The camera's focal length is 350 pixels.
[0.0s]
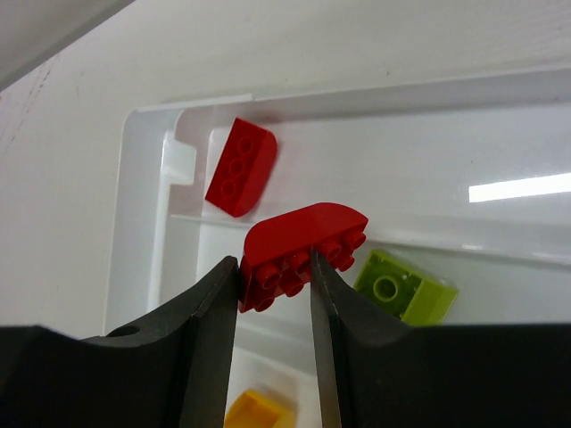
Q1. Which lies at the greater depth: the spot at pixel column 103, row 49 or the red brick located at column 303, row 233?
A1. spot at pixel column 103, row 49

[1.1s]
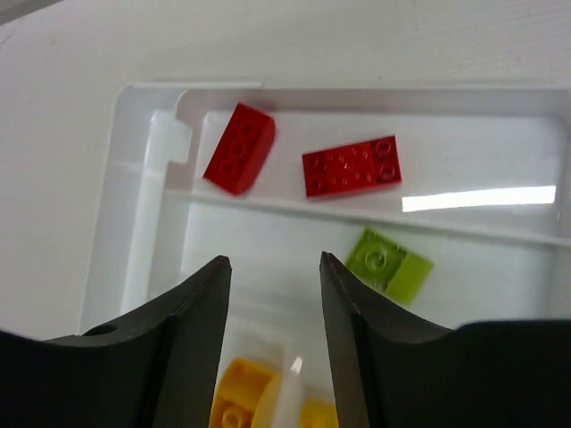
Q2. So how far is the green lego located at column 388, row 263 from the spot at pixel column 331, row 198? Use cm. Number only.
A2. 6.3

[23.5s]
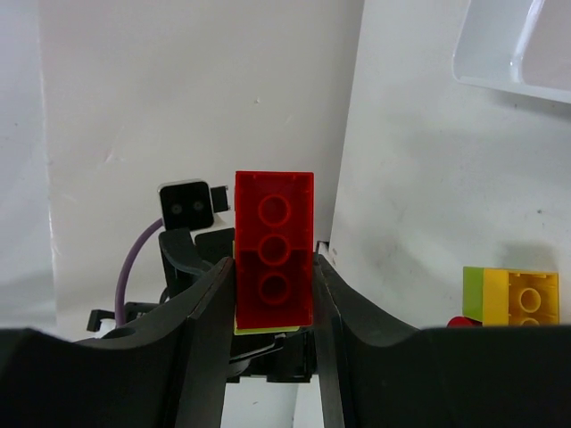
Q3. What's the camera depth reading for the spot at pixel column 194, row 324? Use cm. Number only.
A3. 7.9

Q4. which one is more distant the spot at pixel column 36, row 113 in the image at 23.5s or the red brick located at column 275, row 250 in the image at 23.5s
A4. spot at pixel column 36, row 113 in the image at 23.5s

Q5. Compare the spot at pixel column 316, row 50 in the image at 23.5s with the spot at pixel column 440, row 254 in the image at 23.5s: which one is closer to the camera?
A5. spot at pixel column 440, row 254 in the image at 23.5s

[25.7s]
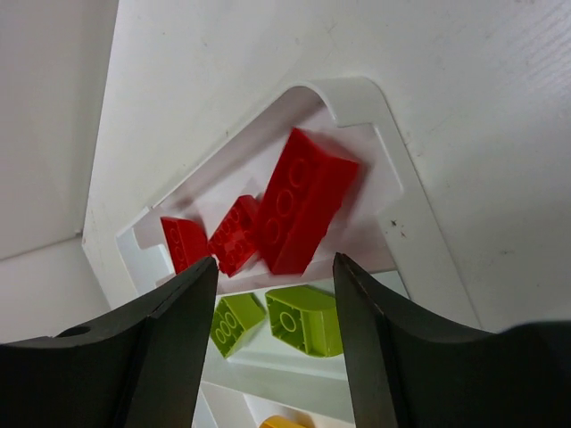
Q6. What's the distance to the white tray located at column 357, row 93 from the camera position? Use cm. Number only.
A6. 13.4

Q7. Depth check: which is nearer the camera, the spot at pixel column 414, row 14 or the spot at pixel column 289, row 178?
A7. spot at pixel column 414, row 14

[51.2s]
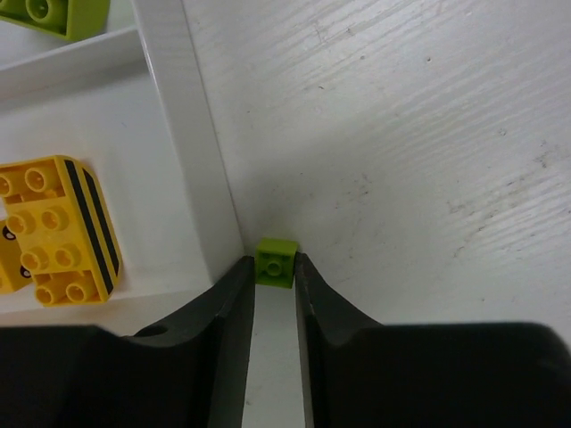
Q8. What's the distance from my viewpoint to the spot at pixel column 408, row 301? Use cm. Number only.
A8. 15.0

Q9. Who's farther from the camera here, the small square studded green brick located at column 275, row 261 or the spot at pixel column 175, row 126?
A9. small square studded green brick located at column 275, row 261

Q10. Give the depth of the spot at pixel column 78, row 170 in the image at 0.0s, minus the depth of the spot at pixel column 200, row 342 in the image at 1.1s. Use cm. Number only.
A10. 31.0

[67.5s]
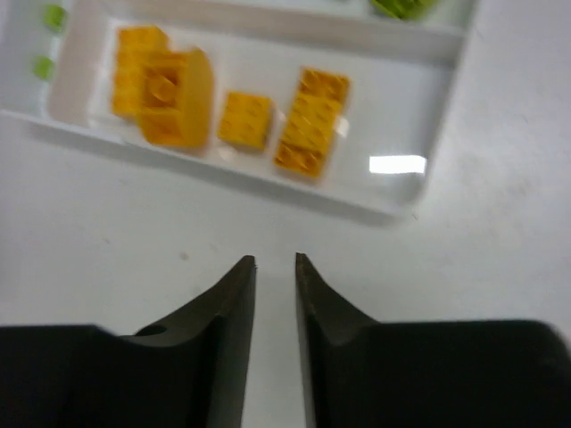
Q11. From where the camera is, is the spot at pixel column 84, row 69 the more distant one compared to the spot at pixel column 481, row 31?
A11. yes

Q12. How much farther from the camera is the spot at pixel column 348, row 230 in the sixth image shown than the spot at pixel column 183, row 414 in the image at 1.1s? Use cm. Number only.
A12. 13.9

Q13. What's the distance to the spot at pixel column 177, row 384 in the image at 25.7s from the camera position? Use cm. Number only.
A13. 9.6

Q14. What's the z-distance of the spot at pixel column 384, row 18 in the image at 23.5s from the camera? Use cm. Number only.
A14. 47.9

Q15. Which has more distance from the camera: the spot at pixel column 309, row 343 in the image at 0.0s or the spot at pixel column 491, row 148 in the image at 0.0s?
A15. spot at pixel column 309, row 343 in the image at 0.0s

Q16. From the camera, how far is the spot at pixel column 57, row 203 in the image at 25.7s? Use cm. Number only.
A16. 58.2

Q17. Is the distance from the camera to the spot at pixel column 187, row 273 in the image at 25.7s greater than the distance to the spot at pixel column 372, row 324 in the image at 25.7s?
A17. yes

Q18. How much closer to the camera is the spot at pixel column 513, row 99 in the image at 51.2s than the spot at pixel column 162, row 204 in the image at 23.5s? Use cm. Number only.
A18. 17.3

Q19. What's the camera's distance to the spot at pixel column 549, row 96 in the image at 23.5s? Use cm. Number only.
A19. 15.0

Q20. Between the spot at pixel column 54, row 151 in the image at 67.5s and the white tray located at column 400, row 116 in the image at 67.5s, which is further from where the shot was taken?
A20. spot at pixel column 54, row 151 in the image at 67.5s

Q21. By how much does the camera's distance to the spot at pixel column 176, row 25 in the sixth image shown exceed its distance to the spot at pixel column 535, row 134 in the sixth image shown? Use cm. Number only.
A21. 5.5

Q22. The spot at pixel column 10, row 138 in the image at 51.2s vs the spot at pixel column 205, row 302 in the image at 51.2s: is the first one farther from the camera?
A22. yes

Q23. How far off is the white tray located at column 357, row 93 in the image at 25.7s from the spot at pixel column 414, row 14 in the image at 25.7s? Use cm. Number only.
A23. 3.4

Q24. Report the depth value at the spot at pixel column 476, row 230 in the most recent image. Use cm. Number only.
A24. 20.0

